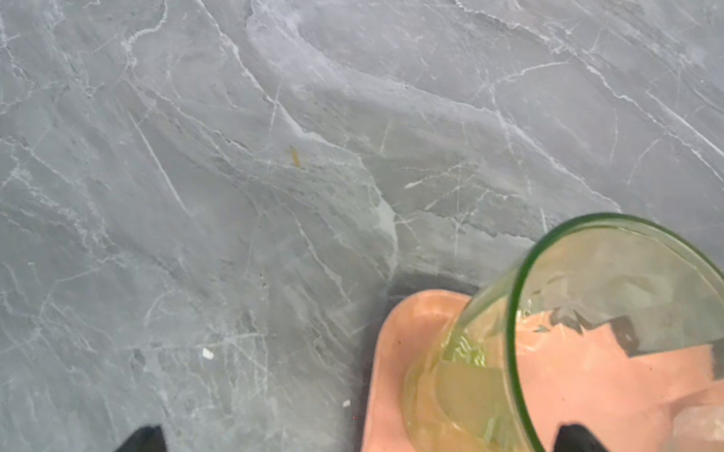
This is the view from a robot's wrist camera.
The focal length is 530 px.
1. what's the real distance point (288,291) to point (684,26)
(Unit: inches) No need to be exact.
15 inches
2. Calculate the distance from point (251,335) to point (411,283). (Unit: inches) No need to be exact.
3 inches
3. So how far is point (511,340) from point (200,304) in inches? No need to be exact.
7 inches
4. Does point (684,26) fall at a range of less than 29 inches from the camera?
yes
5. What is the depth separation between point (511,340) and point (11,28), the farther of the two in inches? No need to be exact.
6 inches
